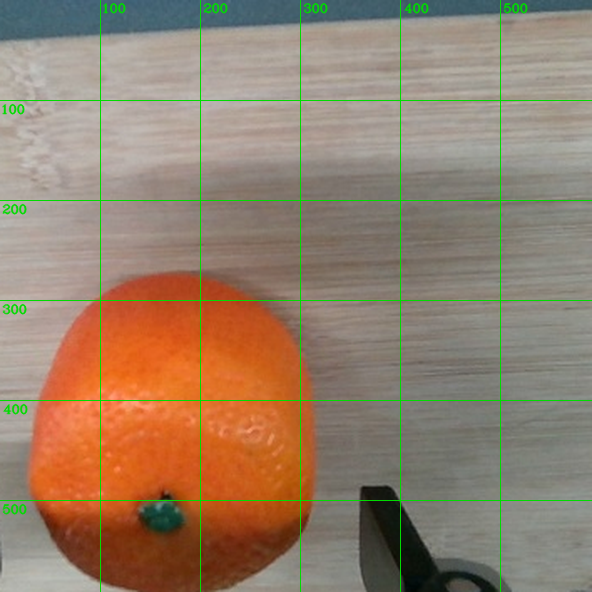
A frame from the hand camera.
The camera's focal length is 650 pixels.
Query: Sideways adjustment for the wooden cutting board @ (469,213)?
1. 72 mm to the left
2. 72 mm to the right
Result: 2
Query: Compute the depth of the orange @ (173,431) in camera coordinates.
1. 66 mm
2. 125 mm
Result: 2
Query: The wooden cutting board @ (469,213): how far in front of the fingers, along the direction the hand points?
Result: 5 mm.
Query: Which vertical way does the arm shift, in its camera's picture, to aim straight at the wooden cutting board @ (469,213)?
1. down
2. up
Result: 2
